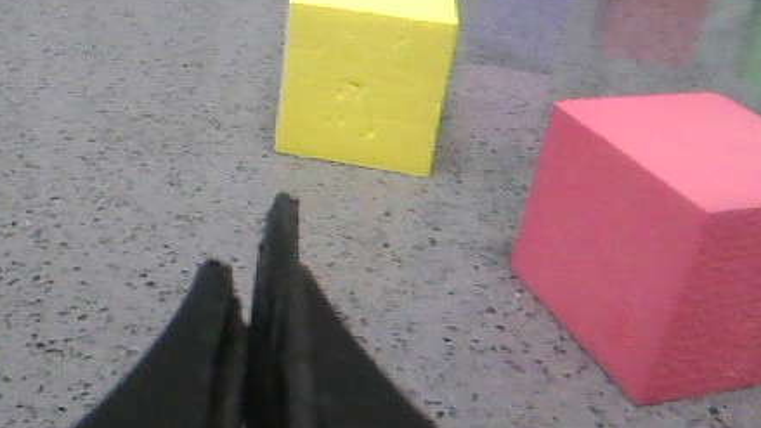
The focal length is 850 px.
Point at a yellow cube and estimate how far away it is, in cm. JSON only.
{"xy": [366, 66], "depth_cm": 30.9}
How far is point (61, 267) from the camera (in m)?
0.25
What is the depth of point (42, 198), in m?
0.28
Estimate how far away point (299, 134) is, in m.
0.33
